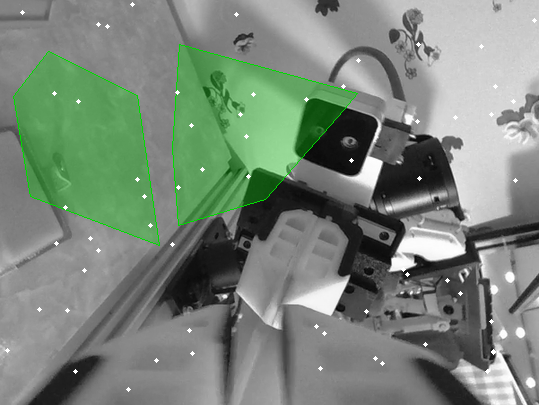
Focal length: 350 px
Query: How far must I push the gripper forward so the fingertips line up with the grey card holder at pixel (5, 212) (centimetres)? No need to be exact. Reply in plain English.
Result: About 14 cm.
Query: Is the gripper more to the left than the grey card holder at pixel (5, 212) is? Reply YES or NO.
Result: NO
